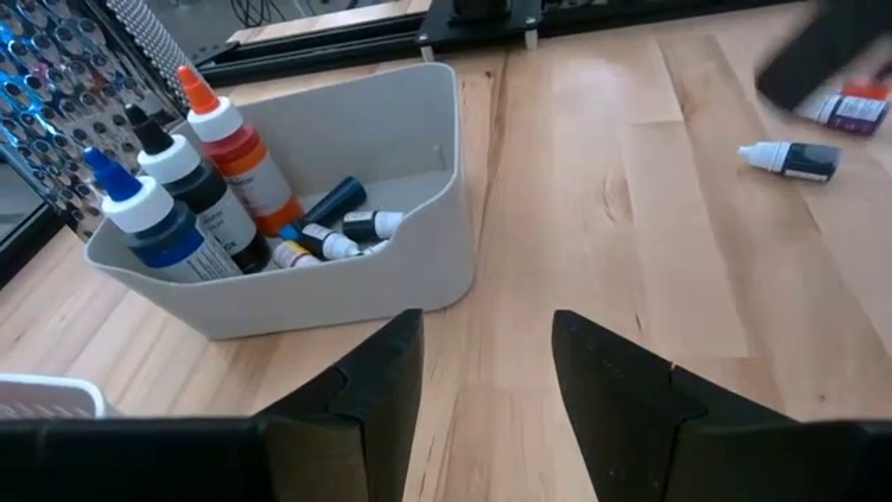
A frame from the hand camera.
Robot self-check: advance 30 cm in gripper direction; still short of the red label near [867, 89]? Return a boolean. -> false
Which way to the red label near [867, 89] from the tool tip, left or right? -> right
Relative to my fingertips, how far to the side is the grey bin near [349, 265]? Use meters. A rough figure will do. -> left by 0.06 m
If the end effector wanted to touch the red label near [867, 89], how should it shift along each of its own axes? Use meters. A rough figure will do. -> right by 0.25 m / up by 0.06 m / forward by 0.20 m
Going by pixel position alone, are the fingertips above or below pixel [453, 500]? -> above
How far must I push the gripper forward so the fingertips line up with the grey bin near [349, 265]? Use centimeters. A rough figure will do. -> 11 cm
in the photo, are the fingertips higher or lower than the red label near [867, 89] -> lower
